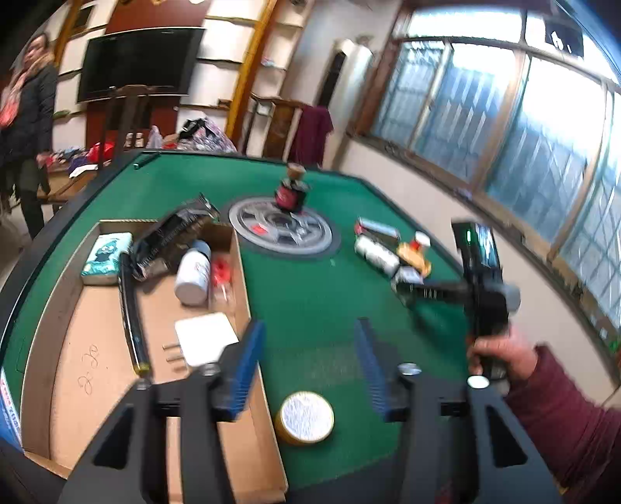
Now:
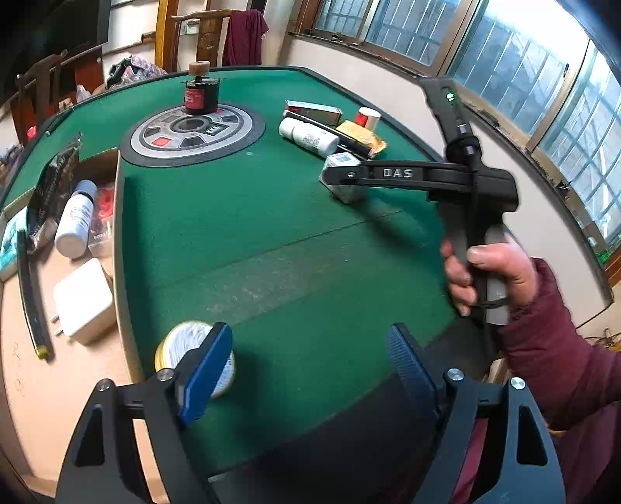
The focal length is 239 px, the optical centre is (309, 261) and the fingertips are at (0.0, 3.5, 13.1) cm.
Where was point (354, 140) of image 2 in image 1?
[410, 264]
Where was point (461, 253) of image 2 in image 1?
[472, 343]
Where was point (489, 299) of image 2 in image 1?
[491, 377]
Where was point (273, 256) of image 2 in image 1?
[355, 345]
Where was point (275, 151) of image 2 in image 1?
[350, 263]
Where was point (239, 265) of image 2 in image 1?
[330, 348]
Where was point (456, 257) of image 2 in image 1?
[470, 347]
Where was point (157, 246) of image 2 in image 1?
[265, 320]
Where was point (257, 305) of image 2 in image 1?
[342, 375]
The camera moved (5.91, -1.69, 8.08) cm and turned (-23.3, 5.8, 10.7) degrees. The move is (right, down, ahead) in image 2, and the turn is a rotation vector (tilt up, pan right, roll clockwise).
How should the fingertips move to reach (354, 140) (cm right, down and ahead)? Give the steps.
Match in image 1: (410, 264)
Lens distortion: too large to triangulate
Depth ≈ 29.3 cm
Right of the camera ≈ 6.2 cm
Down from the camera ≈ -16.5 cm
From the fingertips = (right, down, depth) - fingertips = (6.2, -16.5, 29.3) - (0.0, 3.5, 13.1) = (6.2, -20.0, 16.2) cm
Would closing now pinch that exact spot? no
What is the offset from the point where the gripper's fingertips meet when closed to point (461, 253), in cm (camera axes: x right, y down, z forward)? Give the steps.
Match in image 1: (472, 343)
Lens distortion: too large to triangulate
Depth ≈ 17.7 cm
Right of the camera ≈ 13.1 cm
Down from the camera ≈ -0.6 cm
From the fingertips = (right, down, depth) - fingertips = (13.1, -0.6, 17.7) - (0.0, 3.5, 13.1) = (13.1, -4.1, 4.6) cm
Would closing now pinch that exact spot? no
